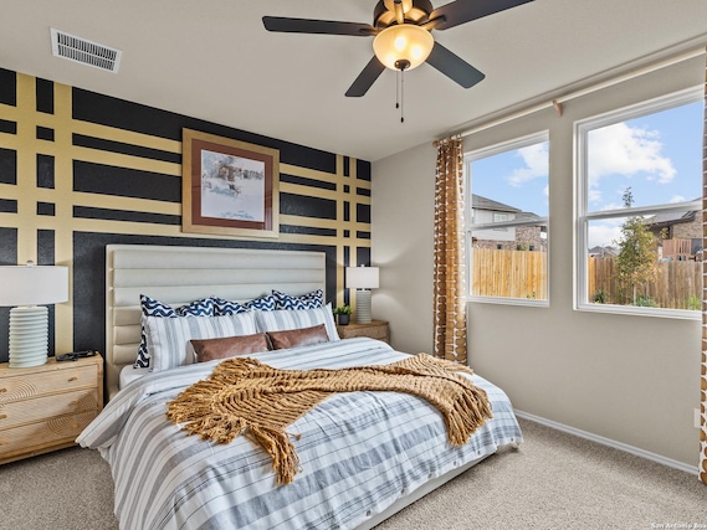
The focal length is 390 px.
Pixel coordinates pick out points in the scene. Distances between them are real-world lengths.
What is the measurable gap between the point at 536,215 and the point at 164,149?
3.28m

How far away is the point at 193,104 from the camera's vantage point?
3274 mm

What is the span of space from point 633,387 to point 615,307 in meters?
0.56

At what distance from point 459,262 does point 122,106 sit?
3221 mm

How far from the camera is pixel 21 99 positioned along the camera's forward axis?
9.20 ft

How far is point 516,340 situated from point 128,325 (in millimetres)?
3228

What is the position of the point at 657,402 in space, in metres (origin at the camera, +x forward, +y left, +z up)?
(2.51, -2.01, -0.91)

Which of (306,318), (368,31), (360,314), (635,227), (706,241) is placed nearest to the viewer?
(368,31)

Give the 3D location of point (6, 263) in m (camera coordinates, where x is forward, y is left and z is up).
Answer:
(2.75, 2.42, 0.01)

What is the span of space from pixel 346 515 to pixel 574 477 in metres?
1.52

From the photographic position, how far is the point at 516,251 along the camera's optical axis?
3.45 m

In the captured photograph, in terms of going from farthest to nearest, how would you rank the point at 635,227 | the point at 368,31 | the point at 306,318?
the point at 306,318 → the point at 635,227 → the point at 368,31

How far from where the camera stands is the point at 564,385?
2998mm

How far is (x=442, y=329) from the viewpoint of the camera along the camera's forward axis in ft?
12.6

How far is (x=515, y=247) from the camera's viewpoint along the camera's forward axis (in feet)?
11.4

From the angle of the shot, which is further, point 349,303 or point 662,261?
point 349,303

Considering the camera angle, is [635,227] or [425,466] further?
[635,227]

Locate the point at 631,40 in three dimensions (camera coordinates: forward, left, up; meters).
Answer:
(2.27, -1.67, 1.35)

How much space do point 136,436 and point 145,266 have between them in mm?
1691

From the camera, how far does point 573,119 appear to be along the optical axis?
2.94 m

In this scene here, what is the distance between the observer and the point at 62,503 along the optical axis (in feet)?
7.00

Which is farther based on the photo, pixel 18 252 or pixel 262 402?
pixel 18 252

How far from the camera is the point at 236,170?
3771 mm
